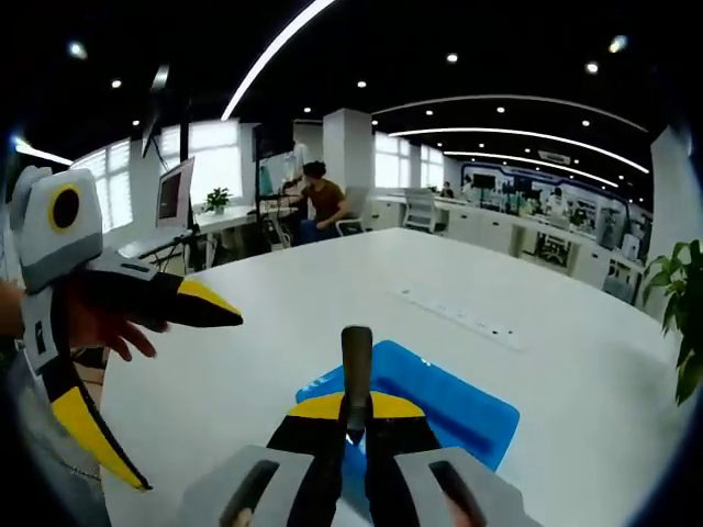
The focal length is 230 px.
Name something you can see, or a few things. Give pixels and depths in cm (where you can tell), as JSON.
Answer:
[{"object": "container", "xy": [449, 407], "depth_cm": 19.8}, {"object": "tweezers", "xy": [355, 372]}]

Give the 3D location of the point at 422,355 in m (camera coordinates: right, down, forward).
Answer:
(0.095, 0.107, 0.304)

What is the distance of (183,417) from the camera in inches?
6.96

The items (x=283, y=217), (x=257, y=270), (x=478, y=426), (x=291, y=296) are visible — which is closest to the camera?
(x=478, y=426)

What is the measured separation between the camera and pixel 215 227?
1819 mm

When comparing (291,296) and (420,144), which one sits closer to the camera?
(291,296)

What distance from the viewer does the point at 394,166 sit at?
203.19 inches

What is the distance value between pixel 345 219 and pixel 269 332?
1.952 m

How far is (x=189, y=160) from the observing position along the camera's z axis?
53.9cm

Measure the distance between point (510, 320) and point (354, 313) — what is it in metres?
0.303

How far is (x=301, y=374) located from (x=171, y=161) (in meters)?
4.753

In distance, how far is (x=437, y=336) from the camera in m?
0.342

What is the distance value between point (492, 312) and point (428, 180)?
6.155 meters

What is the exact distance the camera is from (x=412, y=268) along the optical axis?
2.007ft

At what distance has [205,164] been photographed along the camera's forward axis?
3.323 m

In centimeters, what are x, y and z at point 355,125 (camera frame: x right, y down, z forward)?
(1.3, -269.1, 345.1)

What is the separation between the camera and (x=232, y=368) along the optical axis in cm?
26.7

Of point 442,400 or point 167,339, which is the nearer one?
point 442,400
